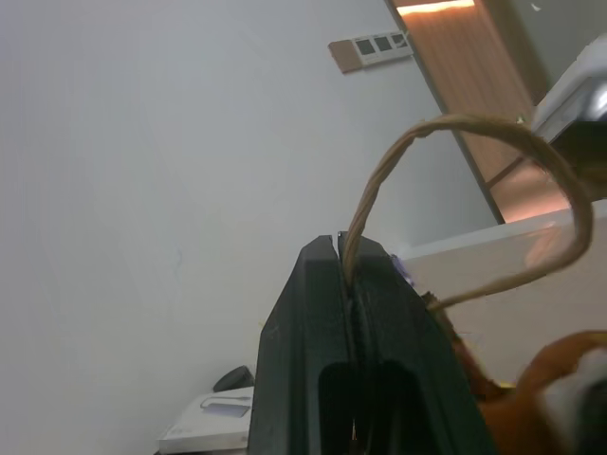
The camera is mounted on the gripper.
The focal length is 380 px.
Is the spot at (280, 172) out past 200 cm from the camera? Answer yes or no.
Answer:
No.
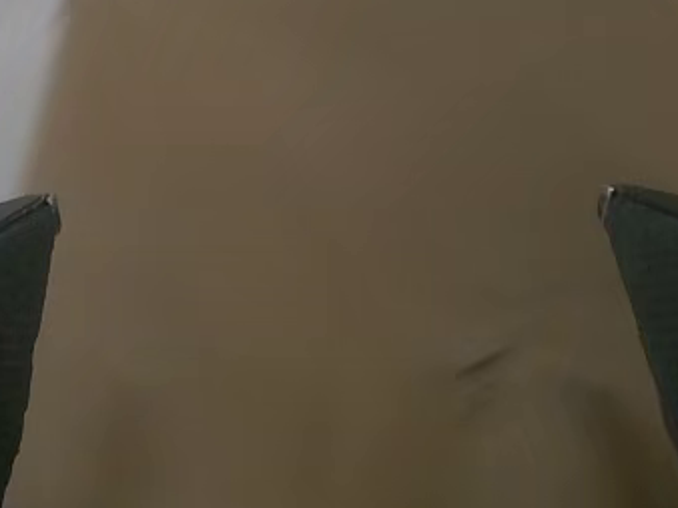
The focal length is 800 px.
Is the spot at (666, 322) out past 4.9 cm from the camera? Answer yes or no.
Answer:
Yes.
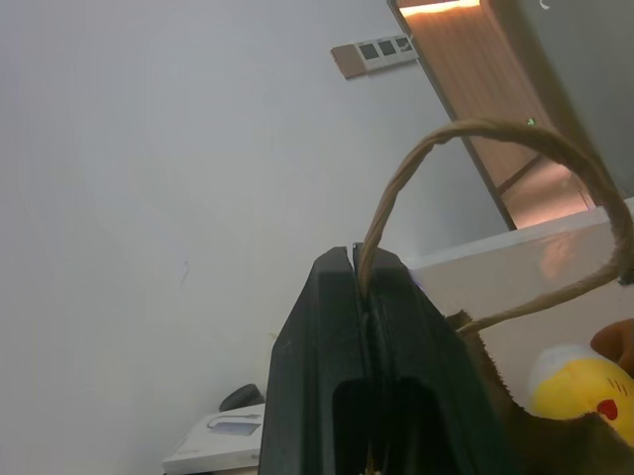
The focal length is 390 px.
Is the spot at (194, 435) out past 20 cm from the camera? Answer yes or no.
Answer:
Yes.
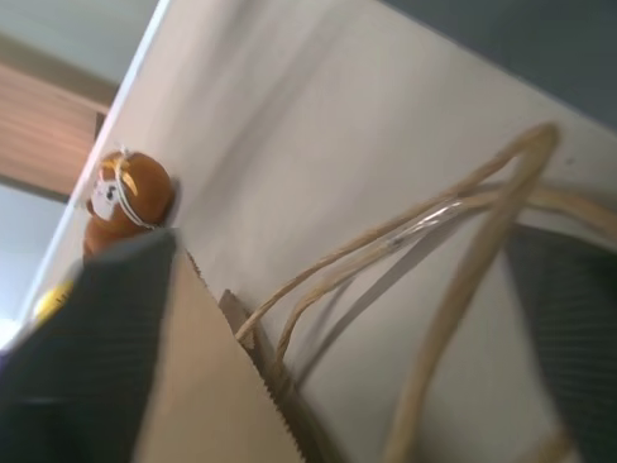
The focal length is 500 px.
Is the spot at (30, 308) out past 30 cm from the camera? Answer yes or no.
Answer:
Yes.
